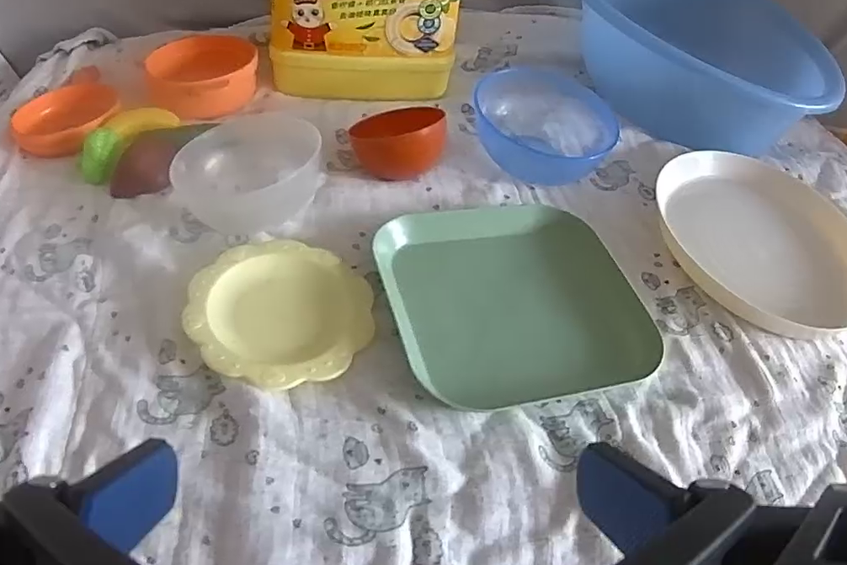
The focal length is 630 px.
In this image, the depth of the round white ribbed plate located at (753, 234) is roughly 40.1 cm.
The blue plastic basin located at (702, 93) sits 41.1 cm from the camera.
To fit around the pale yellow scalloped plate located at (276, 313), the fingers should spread 9.8 cm.
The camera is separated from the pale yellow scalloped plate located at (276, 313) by 32.4 cm.
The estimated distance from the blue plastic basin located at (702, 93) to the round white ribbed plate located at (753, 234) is 11.3 cm.
